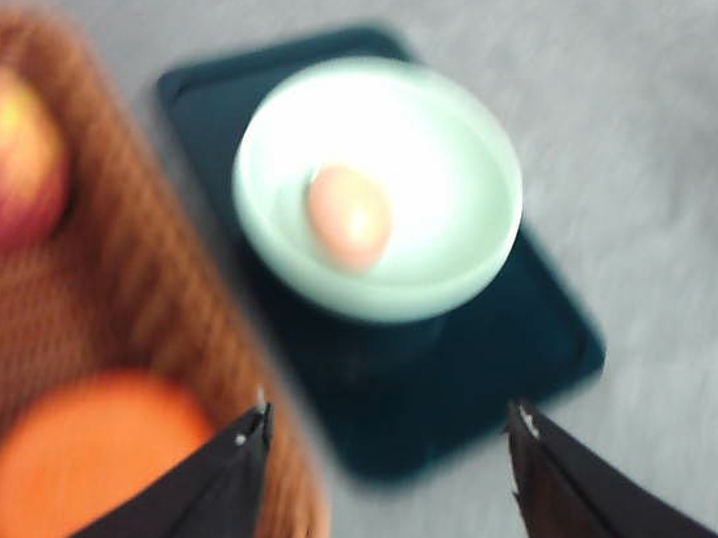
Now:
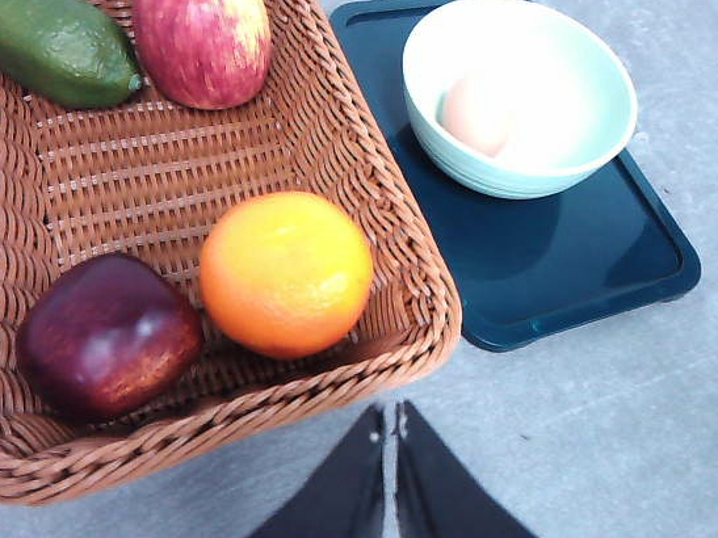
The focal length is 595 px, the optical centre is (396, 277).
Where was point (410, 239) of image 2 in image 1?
hidden
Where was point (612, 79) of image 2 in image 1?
[492, 156]
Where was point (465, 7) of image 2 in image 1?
[313, 82]
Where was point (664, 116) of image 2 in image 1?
[558, 162]
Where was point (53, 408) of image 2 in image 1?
out of view
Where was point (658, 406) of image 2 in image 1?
hidden
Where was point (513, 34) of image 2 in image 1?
[377, 103]
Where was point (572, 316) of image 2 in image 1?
[471, 442]
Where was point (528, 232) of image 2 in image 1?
[415, 340]
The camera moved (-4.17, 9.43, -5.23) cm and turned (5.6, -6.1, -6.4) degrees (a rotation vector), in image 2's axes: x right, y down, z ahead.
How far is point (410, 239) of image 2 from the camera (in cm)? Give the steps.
Same point in image 1: hidden, so can't triangulate
Depth: about 27.5 cm
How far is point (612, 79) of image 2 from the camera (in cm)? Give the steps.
Same point in image 1: (492, 156)
Lens distortion: small
With the camera's turn undone = (492, 156) rotated by (-5.6, 6.1, 6.4) degrees = (566, 228)
Shift in y = 228 - 79 = 149 px
Pixels from centre = 228 - 277 = -49 px
Depth = (focal length * move down - pixels from centre * move ahead) / shift = (595 * 9.43 - (-49) * (-5.23)) / 149 = (5610.85 - 256.27) / 149 = 5354.58 / 149 = 35.9 cm
